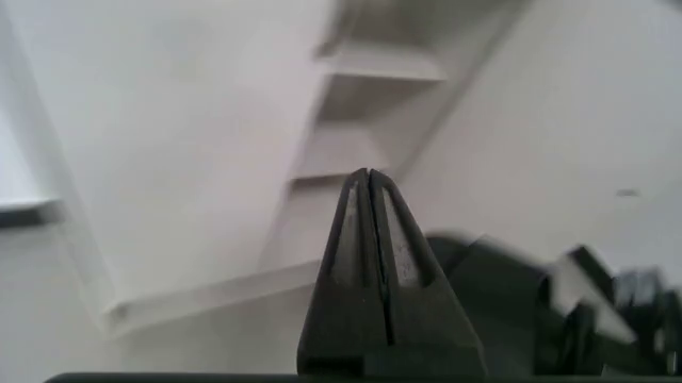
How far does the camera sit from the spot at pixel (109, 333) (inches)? 12.4 in
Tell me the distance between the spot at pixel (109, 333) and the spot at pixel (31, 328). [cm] 6.4 cm
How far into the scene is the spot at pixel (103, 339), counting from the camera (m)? 0.314 m
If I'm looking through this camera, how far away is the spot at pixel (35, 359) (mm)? 278 mm
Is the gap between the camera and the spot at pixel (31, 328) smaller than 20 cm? no
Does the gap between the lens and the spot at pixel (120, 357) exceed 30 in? no
